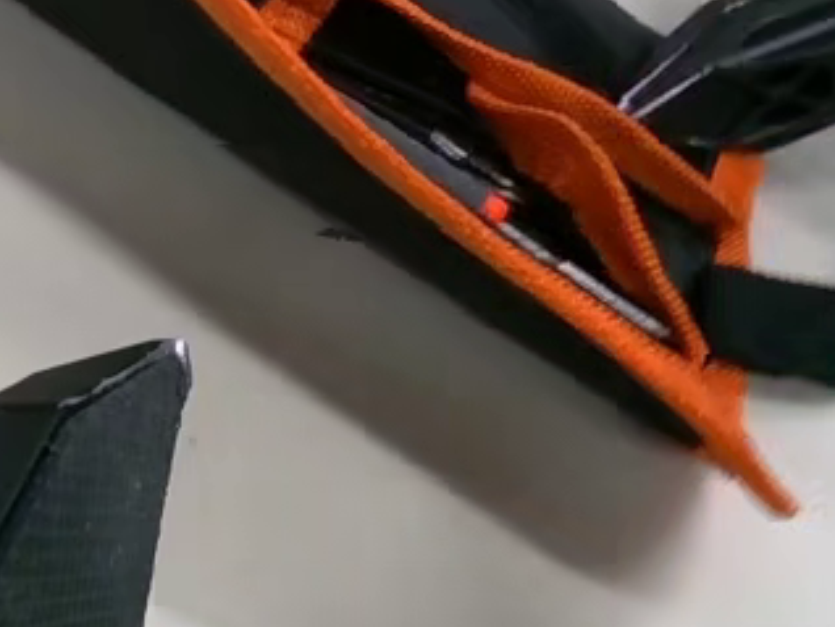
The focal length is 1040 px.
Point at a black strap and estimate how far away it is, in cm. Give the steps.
Position in the image: (768, 323)
Edge pixels: (824, 383), (827, 286)
Apparent size = sqrt((827 - 824)^2 + (383 - 286)^2) = 97 px
Actual size: about 1.8 cm
Distance from the camera = focal length * actual size / apparent size = 1040 * 1.8 / 97 = 19.3 cm
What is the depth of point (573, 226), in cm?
18.0
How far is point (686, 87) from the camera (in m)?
0.198
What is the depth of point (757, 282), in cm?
18.7
